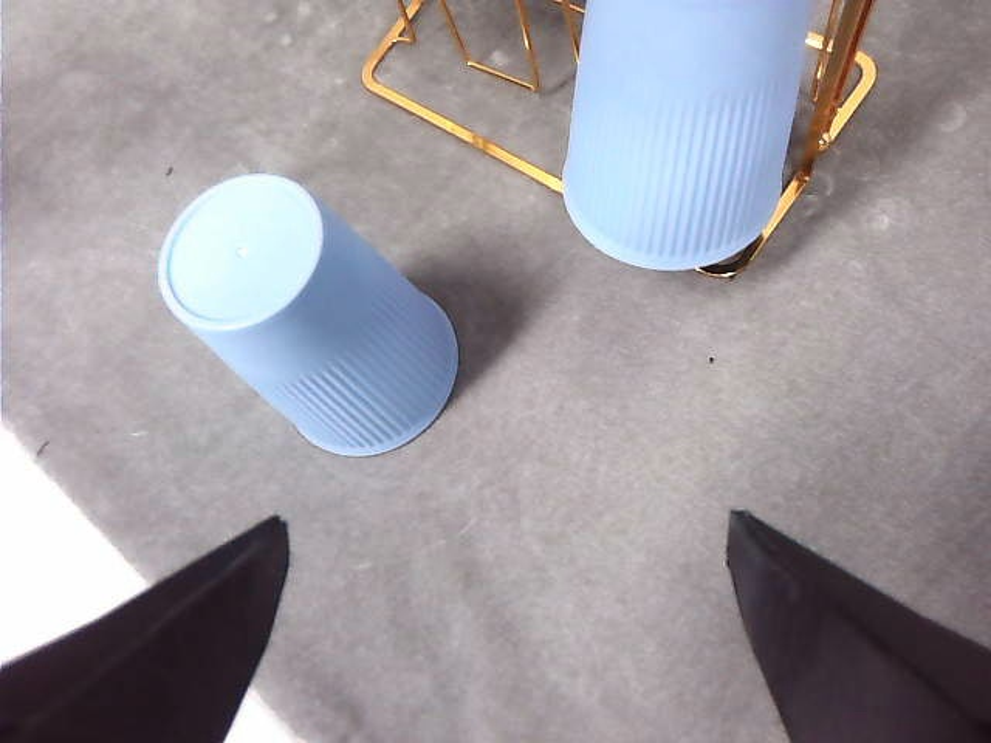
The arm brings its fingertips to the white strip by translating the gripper eight inches to the left, five inches down and six inches forward.
